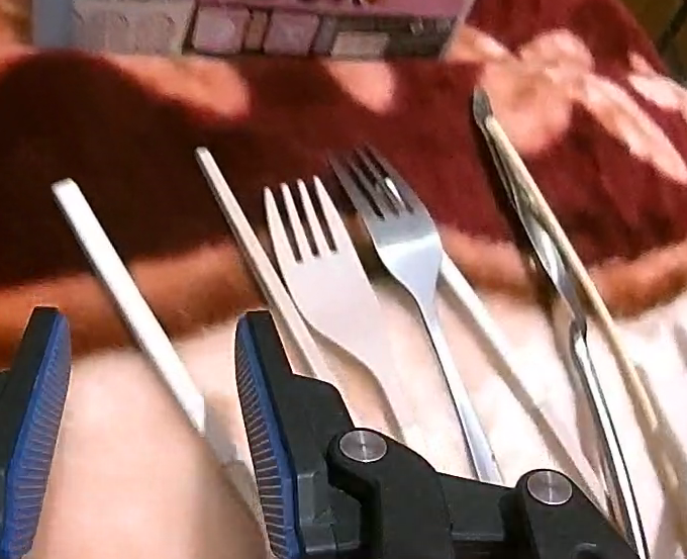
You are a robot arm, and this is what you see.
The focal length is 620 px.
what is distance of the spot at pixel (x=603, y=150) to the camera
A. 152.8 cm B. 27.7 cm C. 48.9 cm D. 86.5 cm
B
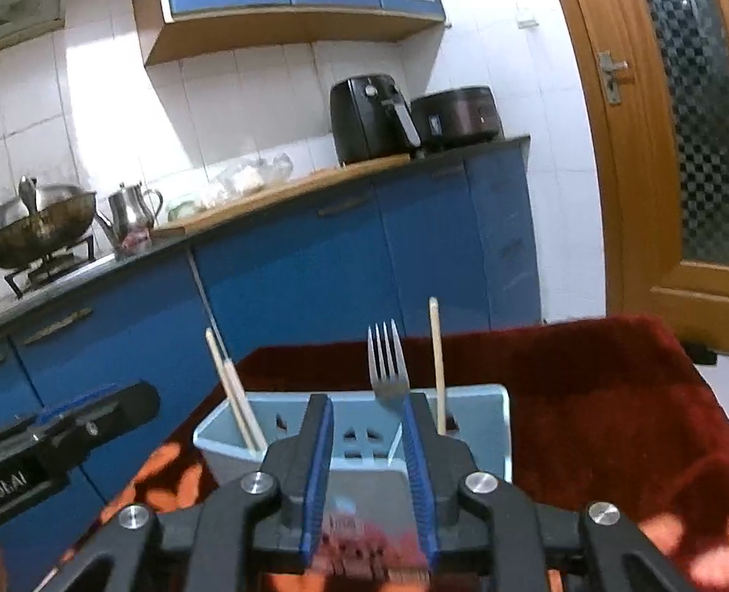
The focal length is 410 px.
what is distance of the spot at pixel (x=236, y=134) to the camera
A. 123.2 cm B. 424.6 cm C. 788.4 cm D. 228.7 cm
A
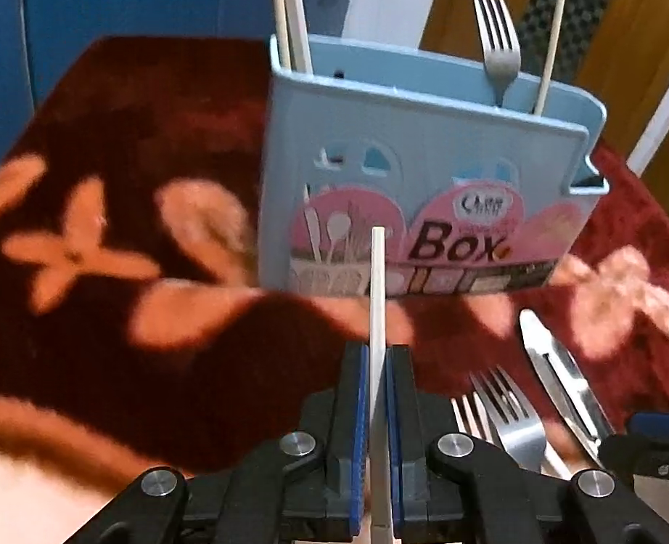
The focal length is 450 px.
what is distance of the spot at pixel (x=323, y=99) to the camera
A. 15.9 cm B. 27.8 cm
A
